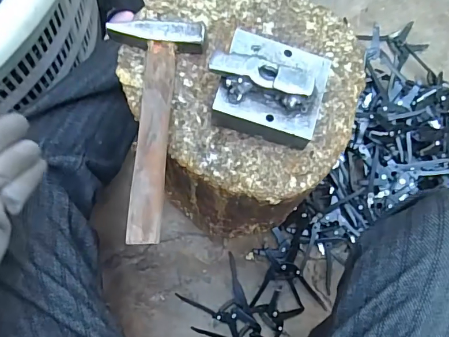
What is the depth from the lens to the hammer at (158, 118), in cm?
36.6
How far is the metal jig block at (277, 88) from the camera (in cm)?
36.5
